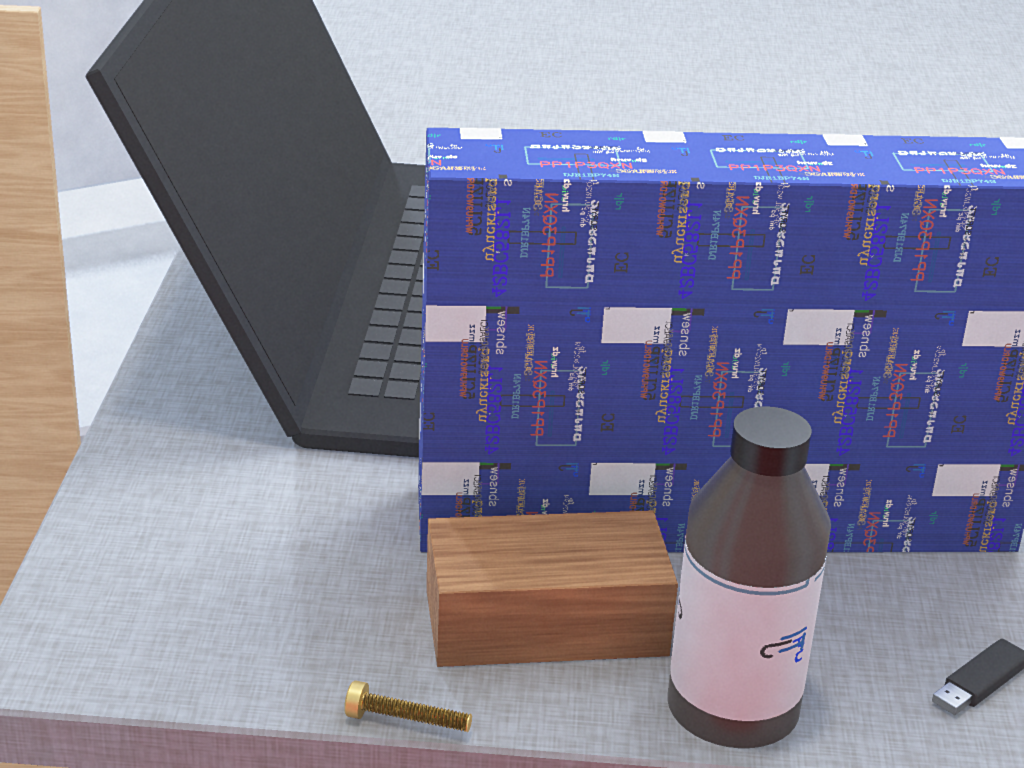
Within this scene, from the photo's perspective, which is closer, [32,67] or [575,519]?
[575,519]

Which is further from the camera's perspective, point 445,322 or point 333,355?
point 333,355

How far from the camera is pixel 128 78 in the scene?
2.790 ft

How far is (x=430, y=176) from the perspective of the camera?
0.75 m

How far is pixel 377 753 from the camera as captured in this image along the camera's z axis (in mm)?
743

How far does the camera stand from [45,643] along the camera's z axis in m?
0.78

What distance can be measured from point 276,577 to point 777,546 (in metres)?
0.25

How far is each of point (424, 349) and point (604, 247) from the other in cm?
9.5

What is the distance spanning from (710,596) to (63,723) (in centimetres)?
27.1

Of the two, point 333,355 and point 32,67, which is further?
point 32,67

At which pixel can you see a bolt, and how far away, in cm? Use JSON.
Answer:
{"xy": [401, 709], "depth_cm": 74.2}

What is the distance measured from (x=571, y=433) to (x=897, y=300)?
0.16 m

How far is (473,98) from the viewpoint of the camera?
52.72 inches

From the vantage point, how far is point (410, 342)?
99.6 cm

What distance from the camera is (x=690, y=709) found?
74.7 cm

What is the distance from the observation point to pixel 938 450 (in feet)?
2.75

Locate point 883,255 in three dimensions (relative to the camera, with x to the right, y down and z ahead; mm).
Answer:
(161, -56, 784)

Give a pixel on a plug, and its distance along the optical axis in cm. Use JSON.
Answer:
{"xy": [980, 676], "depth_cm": 78.0}

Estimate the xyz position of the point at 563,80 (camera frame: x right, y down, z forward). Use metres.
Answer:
(0.039, -0.232, 1.379)
